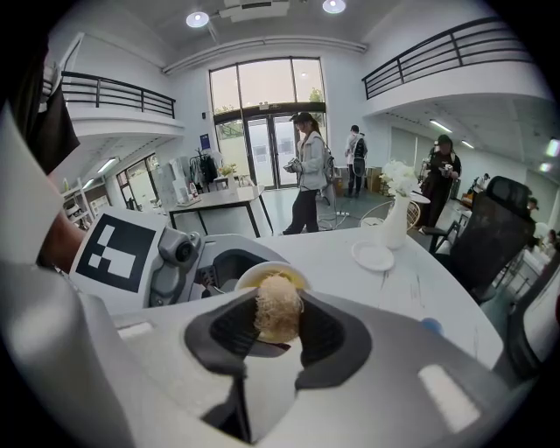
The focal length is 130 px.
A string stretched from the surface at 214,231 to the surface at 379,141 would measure seventeen feet.
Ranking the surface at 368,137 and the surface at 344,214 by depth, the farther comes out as the surface at 368,137.
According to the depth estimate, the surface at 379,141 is eleven feet from the camera.
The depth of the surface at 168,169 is eleven feet.
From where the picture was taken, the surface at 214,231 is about eight feet away.
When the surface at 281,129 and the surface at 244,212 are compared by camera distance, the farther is the surface at 281,129.
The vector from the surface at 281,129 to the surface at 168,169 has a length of twelve feet.
